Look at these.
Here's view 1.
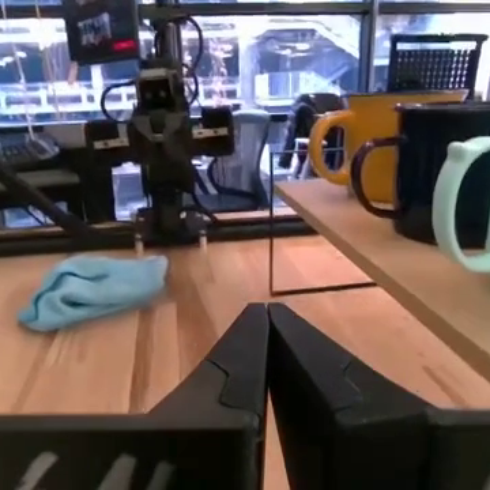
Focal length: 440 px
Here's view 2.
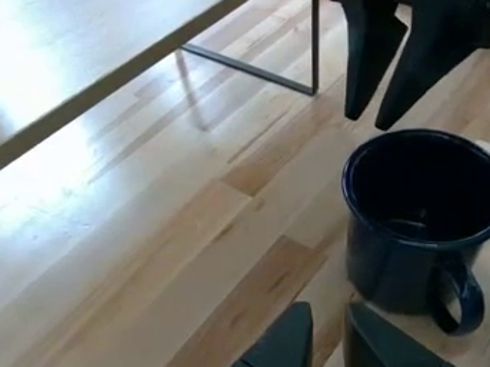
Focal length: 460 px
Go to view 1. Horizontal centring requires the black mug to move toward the left.
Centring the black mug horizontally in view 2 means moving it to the left.
